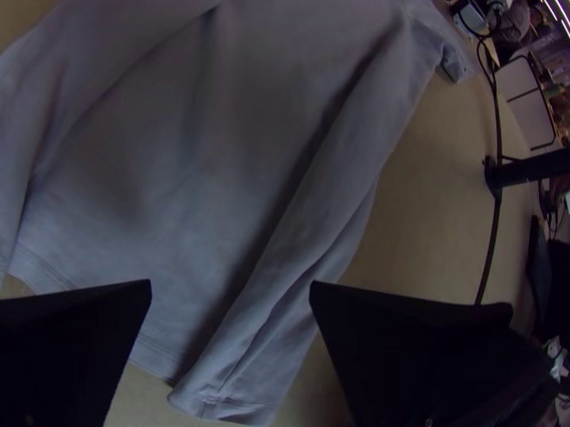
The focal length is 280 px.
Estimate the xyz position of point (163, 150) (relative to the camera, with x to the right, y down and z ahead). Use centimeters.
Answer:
(-7.2, -3.9, 15.0)

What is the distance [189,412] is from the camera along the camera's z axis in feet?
0.445

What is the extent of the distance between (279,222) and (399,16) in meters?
0.319

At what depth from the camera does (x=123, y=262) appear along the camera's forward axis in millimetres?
136

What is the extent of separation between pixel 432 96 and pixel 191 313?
1.001ft

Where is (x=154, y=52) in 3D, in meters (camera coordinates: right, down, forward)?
(-0.083, -0.113, 0.148)

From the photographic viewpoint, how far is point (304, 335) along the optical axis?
16.9cm

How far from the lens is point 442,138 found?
0.242m

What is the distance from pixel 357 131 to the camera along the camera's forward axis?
0.662 ft

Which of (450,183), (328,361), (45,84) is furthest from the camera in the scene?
(450,183)

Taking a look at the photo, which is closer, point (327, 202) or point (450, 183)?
point (327, 202)

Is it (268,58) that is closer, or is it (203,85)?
(203,85)

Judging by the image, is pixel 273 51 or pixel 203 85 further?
pixel 273 51

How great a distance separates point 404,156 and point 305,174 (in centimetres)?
9.9

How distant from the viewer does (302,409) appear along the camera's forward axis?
0.163 meters

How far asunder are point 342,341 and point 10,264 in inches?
7.77

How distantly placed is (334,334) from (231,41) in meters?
0.191

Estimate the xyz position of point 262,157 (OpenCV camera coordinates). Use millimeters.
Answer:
(-14, -36, 172)

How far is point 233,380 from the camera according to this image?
15.0 centimetres

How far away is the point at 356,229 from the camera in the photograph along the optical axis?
0.191 meters

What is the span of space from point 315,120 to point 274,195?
2.58 inches

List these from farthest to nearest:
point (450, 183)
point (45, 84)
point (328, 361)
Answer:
point (450, 183) > point (328, 361) > point (45, 84)

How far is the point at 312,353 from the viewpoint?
0.558ft
